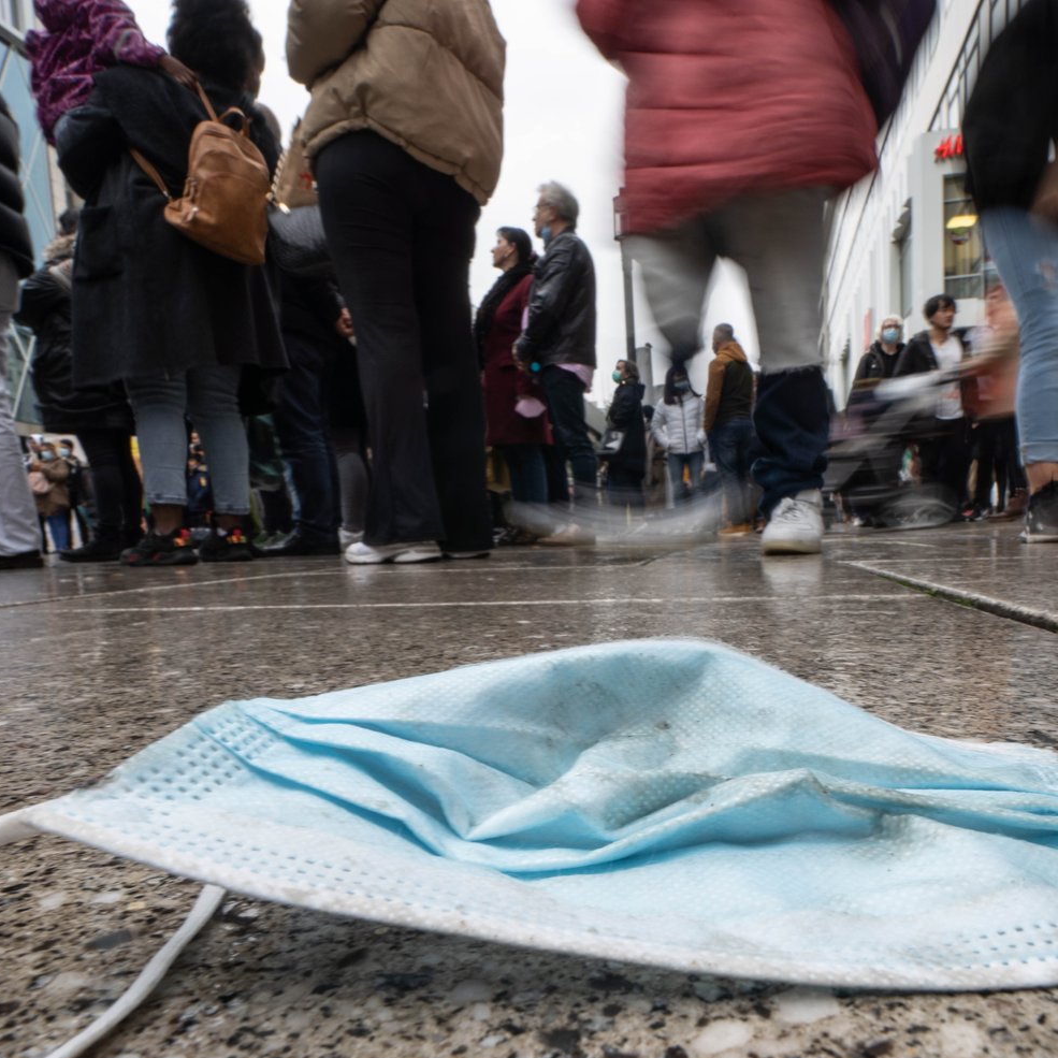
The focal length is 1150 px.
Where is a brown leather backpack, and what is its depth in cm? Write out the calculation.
Location: (220, 189)
Edges: (201, 88), (235, 259)
Apparent size = √((235 - 201)² + (259 - 88)²) = 174 px
Actual size ≈ 41.3 cm
Depth = focal length · actual size / apparent size = 1150 · 41.3 / 174 = 273.0 cm
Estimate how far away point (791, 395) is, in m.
2.41
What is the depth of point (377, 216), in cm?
245.2
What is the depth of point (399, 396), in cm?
251.4
